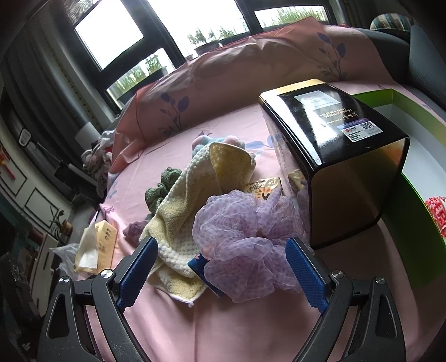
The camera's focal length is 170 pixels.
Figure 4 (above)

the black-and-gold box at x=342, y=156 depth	0.076 meters
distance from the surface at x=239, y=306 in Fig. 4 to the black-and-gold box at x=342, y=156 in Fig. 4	0.169 meters
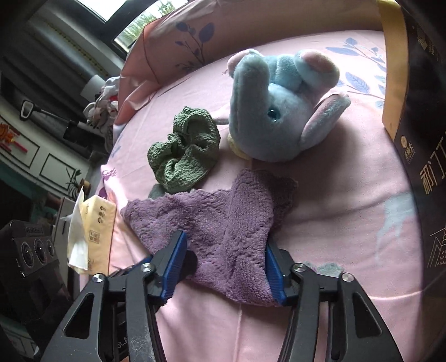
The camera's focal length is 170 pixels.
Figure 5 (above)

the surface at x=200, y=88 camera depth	0.274 meters
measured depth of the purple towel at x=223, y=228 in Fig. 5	0.129 meters
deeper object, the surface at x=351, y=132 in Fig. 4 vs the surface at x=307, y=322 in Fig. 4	the surface at x=307, y=322 in Fig. 4
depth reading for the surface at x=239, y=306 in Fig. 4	0.153 meters
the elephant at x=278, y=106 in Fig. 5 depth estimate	0.094 meters
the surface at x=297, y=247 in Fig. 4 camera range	0.094 meters
